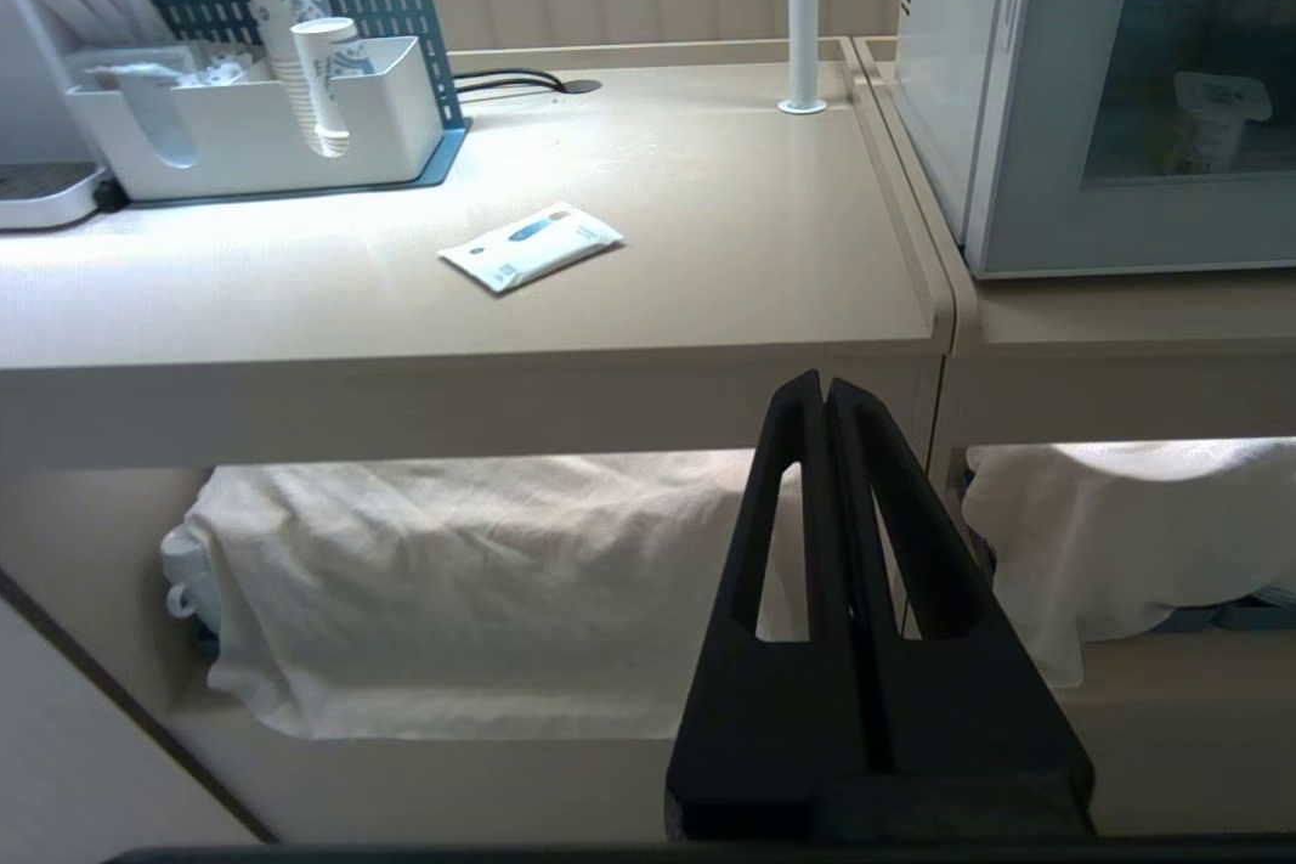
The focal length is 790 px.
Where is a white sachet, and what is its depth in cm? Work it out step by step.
Position in the image: (558, 236)
Opposite edges: (467, 273), (599, 220)
Size in pixels = √((599 − 467)² + (273 − 220)²) = 142 px
True size ≈ 12.1 cm
Depth = focal length × true size / size in pixels = 790 × 12.1 / 142 = 67.3 cm
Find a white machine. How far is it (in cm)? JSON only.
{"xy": [1162, 130], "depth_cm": 55.4}
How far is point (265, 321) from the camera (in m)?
0.59
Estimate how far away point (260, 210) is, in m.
0.75
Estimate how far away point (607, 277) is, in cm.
62.4
